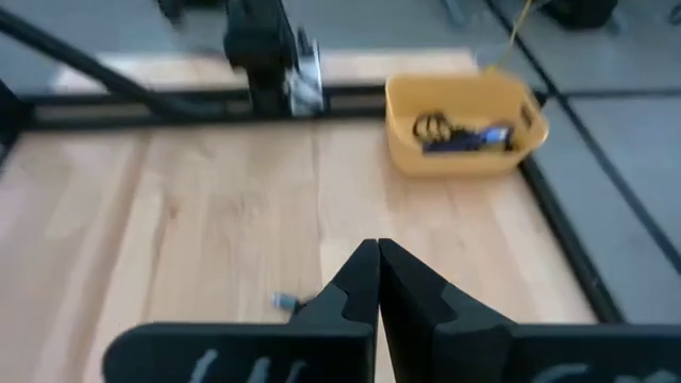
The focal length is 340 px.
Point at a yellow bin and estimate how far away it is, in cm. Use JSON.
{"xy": [481, 100], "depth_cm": 50.6}
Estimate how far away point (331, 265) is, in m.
0.395
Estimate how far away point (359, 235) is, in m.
0.418
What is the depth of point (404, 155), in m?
0.448
